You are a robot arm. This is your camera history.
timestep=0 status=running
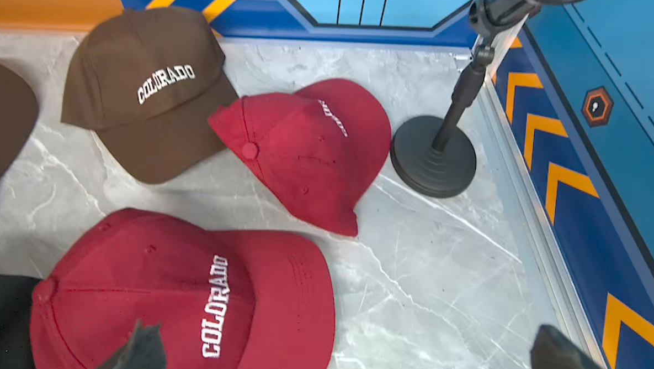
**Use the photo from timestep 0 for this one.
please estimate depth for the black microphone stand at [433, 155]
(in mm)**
479

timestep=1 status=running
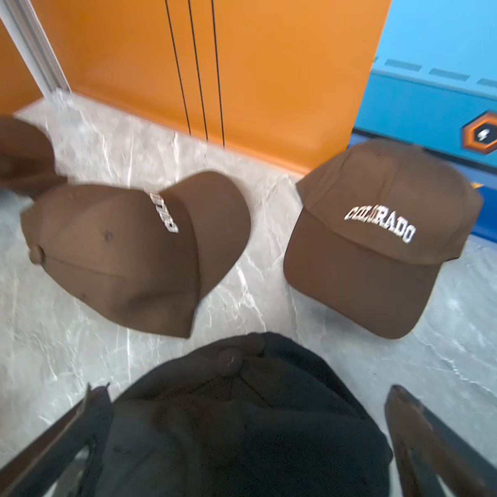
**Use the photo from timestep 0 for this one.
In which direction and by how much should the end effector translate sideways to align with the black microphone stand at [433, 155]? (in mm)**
right by 108

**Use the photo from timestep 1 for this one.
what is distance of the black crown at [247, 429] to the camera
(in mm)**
98

